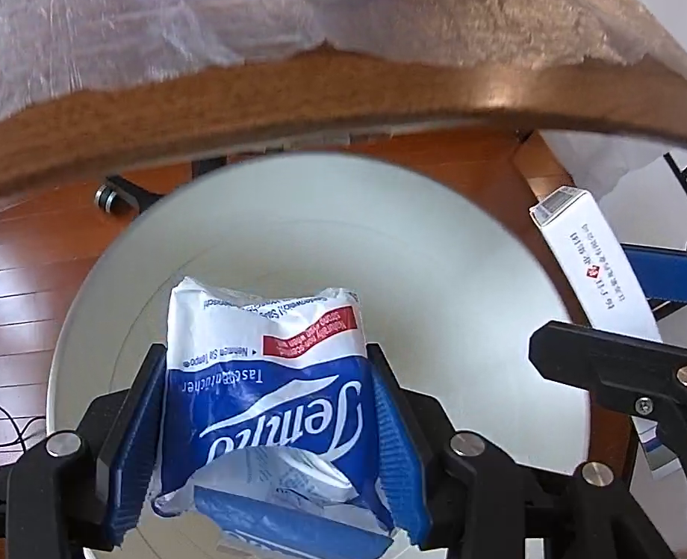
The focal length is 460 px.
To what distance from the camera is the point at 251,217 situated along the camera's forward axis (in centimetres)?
22.7

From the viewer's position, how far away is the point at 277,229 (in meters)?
0.235

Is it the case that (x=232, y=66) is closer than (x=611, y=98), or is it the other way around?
(x=232, y=66)

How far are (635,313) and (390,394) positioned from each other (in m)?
0.094

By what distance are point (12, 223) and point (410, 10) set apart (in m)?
1.082

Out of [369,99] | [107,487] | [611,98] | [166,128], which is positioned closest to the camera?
[107,487]

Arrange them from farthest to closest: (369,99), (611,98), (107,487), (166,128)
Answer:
(611,98) > (369,99) > (166,128) > (107,487)

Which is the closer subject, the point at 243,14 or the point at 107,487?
the point at 107,487

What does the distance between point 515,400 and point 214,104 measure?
215mm

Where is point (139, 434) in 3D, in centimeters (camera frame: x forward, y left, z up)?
(7.3, 3.6, -2.9)

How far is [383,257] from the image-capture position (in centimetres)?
25.8

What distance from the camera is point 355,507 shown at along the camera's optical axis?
83 millimetres

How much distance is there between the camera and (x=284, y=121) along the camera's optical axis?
0.124m

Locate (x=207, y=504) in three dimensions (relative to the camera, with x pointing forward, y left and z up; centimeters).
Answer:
(7.7, 2.4, -4.3)

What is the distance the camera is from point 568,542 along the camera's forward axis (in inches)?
2.33

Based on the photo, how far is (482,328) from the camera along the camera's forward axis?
258 mm

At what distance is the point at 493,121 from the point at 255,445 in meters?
0.131

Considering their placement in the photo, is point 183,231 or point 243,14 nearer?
point 243,14

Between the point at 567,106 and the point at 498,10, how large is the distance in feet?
0.212

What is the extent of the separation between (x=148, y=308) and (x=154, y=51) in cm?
12.1

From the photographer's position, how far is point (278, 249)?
238 millimetres

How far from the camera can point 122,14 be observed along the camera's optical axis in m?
0.128

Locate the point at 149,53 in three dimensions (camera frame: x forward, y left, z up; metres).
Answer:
(0.122, 0.059, 0.071)
